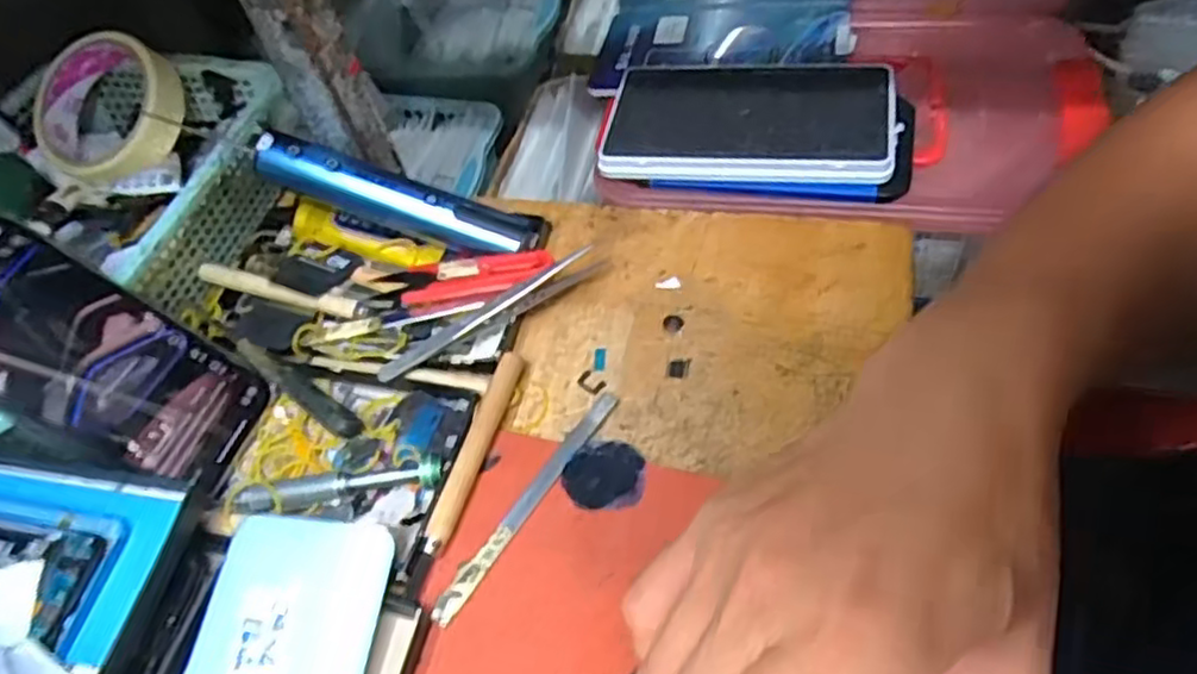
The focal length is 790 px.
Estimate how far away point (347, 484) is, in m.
0.364
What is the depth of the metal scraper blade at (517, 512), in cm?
36.1
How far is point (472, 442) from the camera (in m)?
0.370
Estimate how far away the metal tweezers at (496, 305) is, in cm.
42.1
